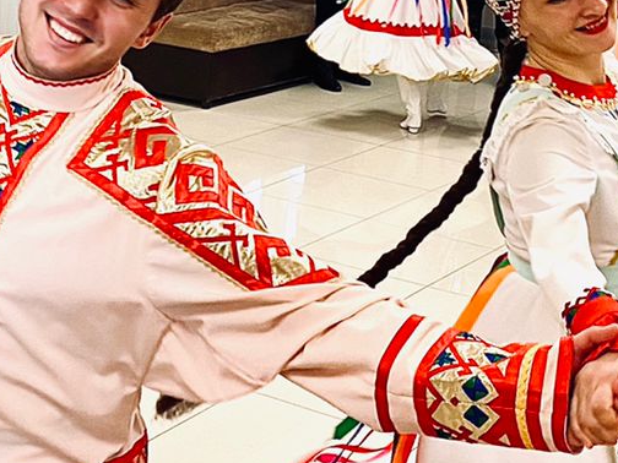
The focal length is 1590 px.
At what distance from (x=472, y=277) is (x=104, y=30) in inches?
154

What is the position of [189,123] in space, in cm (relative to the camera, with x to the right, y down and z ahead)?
(-60, -55, 805)

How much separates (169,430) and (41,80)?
7.56 ft

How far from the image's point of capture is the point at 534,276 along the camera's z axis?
2.45m

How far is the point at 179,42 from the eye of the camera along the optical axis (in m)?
8.35

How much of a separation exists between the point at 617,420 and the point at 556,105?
3.22ft

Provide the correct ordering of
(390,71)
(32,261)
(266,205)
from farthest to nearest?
(390,71) → (266,205) → (32,261)

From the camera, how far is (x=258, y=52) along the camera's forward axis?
8.76 meters

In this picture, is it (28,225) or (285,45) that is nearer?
(28,225)

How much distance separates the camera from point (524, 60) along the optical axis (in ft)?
8.88

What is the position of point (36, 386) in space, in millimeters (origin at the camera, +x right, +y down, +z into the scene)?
(-313, 177, 1852)

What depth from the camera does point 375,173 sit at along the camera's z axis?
7188 mm

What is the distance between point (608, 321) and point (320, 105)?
22.8 feet

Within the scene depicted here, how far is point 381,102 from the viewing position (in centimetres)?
898

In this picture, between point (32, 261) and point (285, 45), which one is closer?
point (32, 261)

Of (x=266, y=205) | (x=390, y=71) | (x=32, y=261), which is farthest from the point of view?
(x=390, y=71)

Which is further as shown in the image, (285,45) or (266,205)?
(285,45)

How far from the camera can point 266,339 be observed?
1840 mm

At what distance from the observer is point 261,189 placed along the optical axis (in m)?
6.71

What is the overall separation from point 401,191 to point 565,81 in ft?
14.1

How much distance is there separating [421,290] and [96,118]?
3.65 metres

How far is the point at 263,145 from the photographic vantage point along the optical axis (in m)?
7.59

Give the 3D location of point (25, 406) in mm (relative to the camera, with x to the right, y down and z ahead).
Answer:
(-326, 200, 1859)
